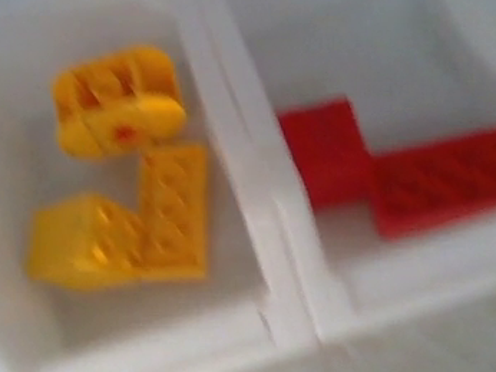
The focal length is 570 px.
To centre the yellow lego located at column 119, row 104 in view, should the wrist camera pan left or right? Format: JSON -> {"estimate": "left"}
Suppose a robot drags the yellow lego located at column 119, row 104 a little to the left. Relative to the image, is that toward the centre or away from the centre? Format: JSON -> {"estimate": "away from the centre"}
